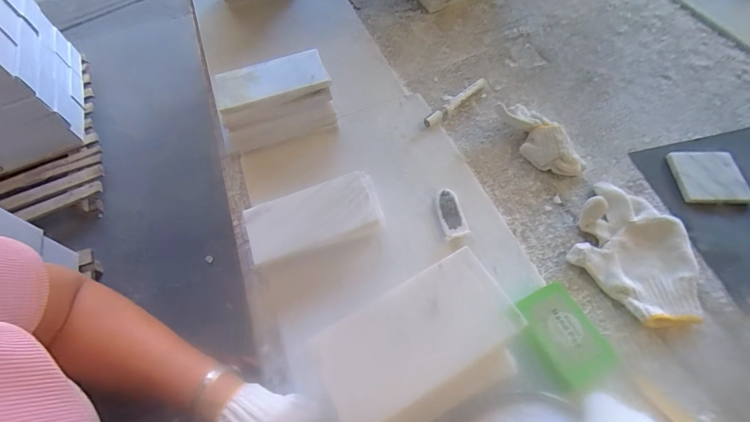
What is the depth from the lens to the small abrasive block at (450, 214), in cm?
46.4
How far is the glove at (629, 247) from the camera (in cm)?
42.0
